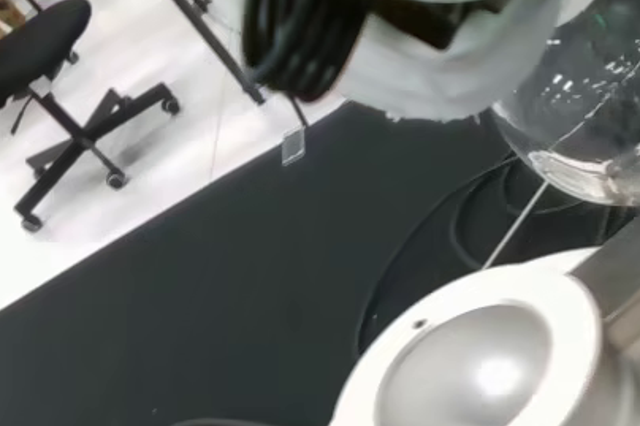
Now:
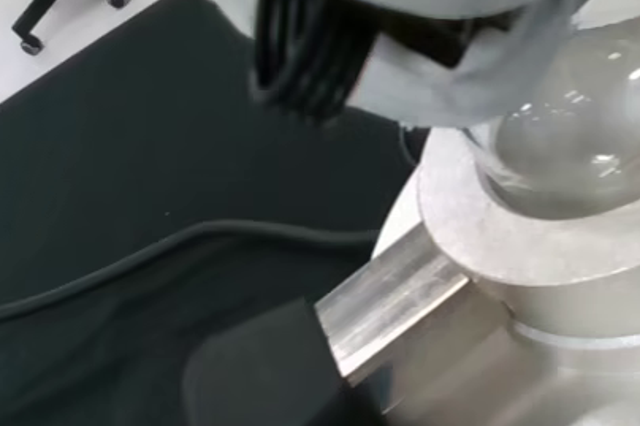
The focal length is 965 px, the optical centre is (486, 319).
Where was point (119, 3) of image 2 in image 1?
[117, 185]
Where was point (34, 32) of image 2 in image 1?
[35, 211]
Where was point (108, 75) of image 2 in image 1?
[108, 283]
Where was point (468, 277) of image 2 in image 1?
out of view
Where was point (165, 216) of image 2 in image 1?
[153, 413]
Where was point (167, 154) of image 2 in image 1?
[156, 357]
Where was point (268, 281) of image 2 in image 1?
out of view
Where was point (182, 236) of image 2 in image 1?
out of view
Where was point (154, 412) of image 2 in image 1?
out of view
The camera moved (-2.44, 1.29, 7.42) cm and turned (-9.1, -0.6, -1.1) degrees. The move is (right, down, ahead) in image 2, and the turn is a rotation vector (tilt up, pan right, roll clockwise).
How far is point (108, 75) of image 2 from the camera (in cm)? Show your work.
Match in image 1: (108, 283)
Lens distortion: small
Corrected for the turn = (108, 283) rotated by (9.1, 0.6, 1.1) degrees = (115, 120)
Disparity in y = 120 − 75 = 45 px
Pixels from centre = 120 − 319 = -199 px
Depth = (focal length × move down − pixels from centre × move ahead) / disparity = (965 × 1.29 − (-199) × 7.42) / 45 = (1244.85 − (-1476.58)) / 45 = 2721.43 / 45 = 60.5 cm
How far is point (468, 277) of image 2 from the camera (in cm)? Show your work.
Match in image 1: out of view, so can't triangulate
Depth ≈ 16.7 cm
